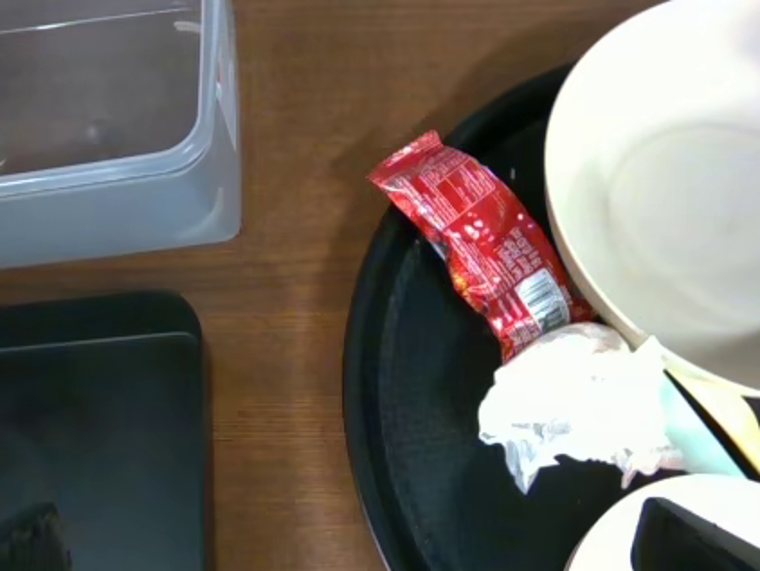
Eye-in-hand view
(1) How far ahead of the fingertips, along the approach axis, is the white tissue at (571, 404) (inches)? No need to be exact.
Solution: 5 in in the pointing direction.
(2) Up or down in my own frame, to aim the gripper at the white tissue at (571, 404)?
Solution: It's down.
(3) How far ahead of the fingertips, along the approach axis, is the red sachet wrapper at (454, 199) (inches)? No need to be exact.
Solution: 8 in in the pointing direction.
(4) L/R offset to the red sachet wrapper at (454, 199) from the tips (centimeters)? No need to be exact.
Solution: It comes to 5 cm to the right.
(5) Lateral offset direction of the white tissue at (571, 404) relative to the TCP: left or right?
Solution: Right, as far as I can tell.
